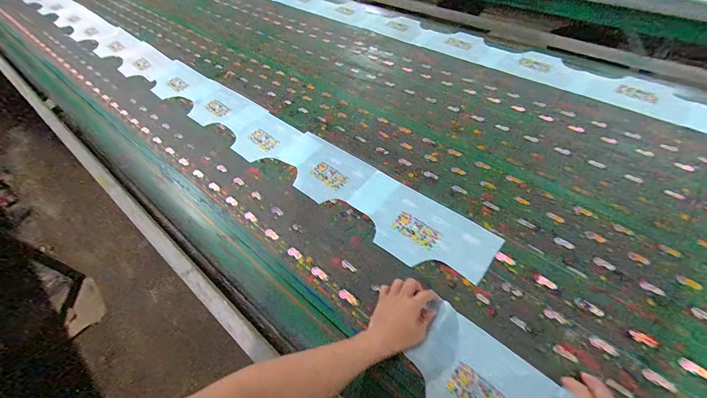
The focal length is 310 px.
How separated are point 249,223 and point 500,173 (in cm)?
60.6

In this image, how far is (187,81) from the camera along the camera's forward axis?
1151 mm

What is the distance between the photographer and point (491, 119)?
2.869ft

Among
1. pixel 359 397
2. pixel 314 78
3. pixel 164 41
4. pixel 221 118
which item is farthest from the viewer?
pixel 164 41

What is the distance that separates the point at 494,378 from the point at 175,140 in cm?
102.2

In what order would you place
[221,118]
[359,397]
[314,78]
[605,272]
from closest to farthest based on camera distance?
[359,397]
[605,272]
[221,118]
[314,78]

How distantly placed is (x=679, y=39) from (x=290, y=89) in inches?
62.23

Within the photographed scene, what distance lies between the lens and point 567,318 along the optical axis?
21.34 inches

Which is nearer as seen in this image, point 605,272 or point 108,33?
point 605,272

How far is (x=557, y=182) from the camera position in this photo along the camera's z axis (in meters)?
0.716

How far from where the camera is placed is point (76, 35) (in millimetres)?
1378

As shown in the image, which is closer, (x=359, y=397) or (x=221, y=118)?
(x=359, y=397)

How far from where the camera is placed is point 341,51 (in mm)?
1196

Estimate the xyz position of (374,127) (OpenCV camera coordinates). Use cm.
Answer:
(6.0, -20.7, 89.7)

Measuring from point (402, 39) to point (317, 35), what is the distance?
356mm

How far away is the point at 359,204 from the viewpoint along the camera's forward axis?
0.731m

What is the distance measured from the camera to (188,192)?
81.9cm

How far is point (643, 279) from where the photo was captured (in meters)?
0.572

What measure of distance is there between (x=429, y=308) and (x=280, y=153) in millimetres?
550

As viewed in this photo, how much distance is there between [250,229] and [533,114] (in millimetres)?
808

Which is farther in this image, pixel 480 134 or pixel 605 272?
pixel 480 134

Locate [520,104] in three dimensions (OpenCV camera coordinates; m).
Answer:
(0.476, -0.269, 0.892)

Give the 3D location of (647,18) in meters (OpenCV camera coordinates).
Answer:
(1.237, -0.761, 1.314)
